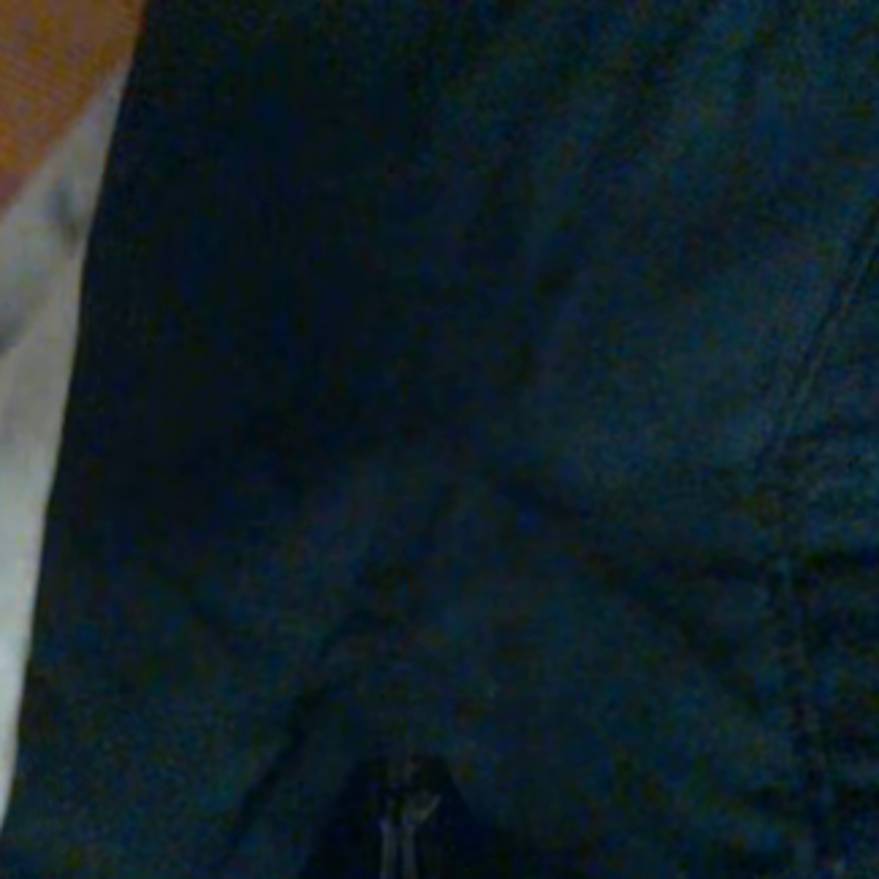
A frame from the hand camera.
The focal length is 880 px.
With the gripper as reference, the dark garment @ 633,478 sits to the right.
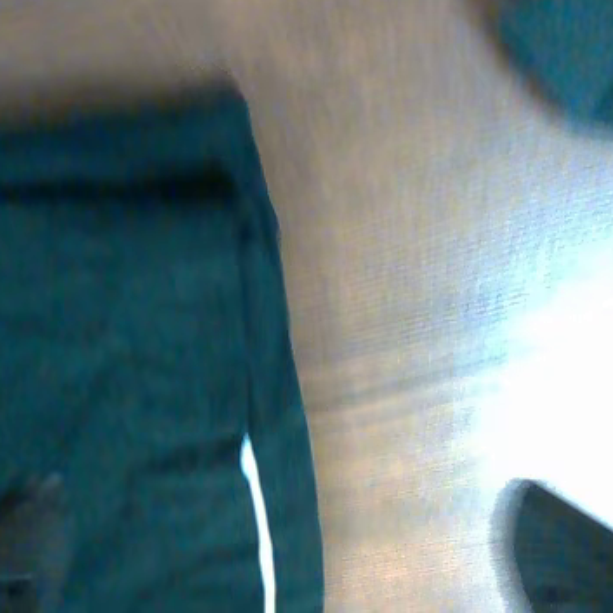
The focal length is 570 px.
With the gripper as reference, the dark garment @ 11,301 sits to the left.
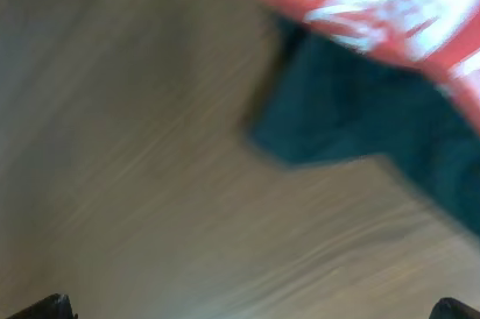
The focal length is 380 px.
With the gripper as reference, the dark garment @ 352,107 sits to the right.
